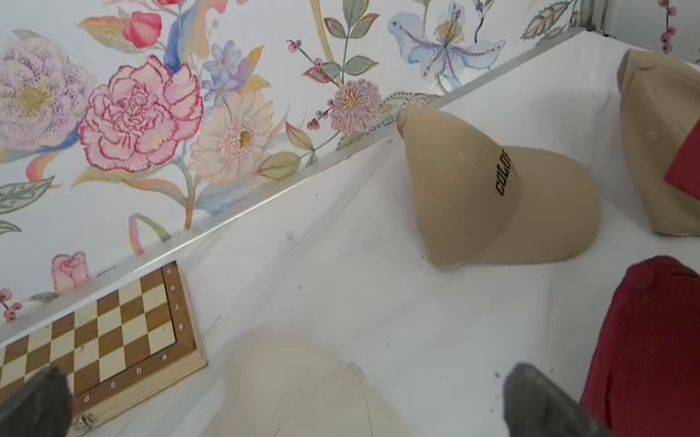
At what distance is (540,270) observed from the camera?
18.92 inches

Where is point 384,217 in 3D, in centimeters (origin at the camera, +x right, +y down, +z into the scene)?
(3.9, -0.4, 55.2)

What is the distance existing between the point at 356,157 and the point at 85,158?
35.3 cm

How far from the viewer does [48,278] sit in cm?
54.1

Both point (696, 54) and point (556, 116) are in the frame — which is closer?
point (556, 116)

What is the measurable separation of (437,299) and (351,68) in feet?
1.072

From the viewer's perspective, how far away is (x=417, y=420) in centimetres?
40.4

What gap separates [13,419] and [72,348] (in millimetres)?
443

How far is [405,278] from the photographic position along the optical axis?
49.1cm

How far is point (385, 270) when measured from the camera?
0.503 meters

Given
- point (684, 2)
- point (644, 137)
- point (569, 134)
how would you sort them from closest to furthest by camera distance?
1. point (644, 137)
2. point (569, 134)
3. point (684, 2)

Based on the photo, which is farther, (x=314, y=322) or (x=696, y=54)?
(x=696, y=54)

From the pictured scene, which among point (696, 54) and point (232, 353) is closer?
point (232, 353)

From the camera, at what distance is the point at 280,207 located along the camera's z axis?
0.587 m

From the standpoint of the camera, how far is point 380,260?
0.510m

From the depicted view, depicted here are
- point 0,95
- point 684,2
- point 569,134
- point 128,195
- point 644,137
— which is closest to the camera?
point 0,95

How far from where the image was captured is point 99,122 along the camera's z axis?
47.0 centimetres

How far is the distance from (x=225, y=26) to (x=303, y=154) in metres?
0.218

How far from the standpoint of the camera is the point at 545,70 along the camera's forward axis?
71.0 centimetres

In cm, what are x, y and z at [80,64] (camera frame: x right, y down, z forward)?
(-29.1, -15.3, 42.6)

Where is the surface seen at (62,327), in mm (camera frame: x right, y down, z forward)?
(-312, 110, 464)

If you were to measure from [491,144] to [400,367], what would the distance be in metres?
0.231
